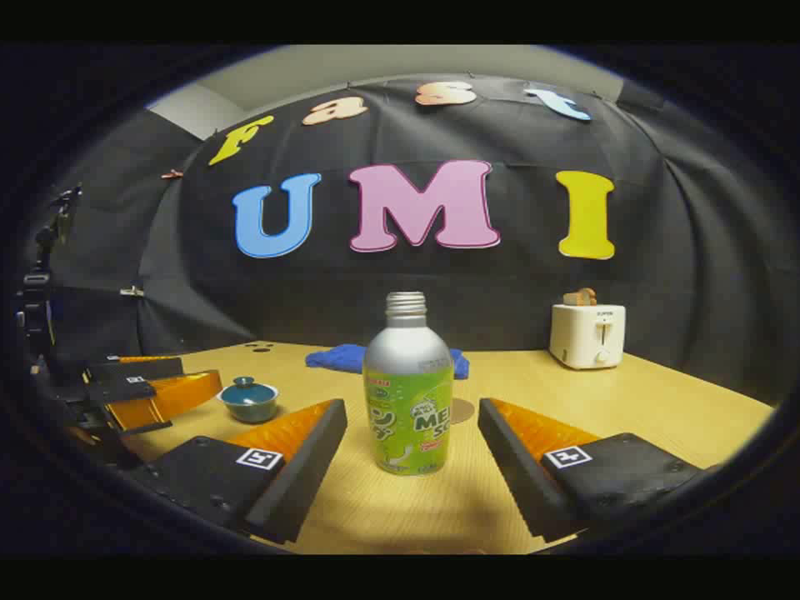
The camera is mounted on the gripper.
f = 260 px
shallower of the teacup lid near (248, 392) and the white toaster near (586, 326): The teacup lid
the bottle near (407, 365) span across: 63 mm
